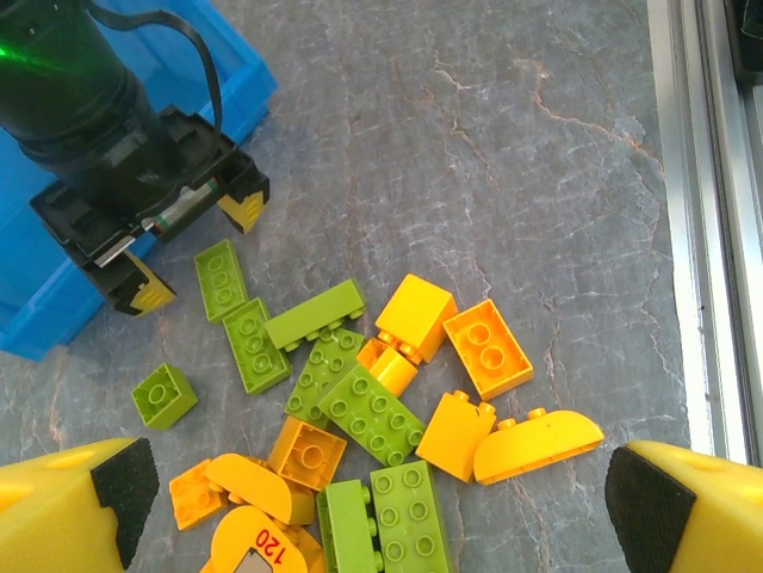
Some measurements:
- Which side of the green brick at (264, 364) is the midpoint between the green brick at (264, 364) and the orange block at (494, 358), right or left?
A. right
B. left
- A
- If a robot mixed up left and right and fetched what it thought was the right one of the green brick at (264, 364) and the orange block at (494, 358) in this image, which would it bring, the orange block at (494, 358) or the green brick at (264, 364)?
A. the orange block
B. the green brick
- B
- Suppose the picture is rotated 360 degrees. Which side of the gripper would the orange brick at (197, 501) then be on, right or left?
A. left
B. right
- A
